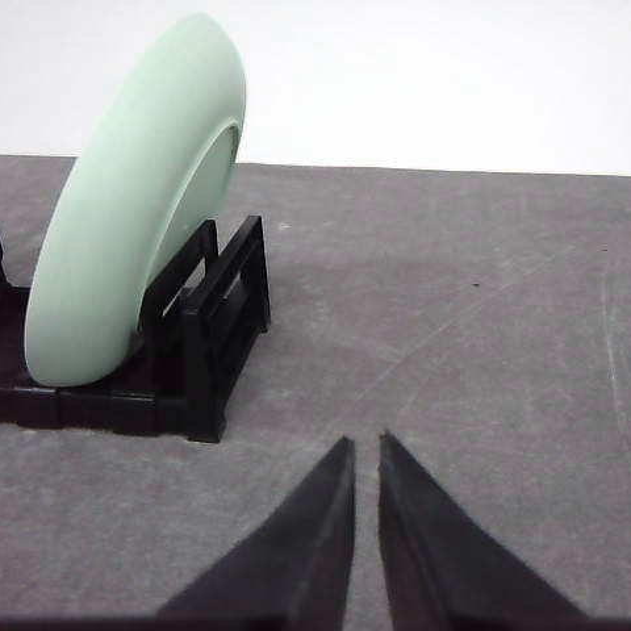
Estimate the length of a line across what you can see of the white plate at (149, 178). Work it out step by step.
Physical size ≈ 17.6 cm
Opposite edges: (32, 377), (232, 44)
Size in the image = √((232 - 32)² + (377 - 44)²) = 388 px
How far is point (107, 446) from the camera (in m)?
0.302
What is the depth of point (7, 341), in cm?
37.4
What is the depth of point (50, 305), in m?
0.229
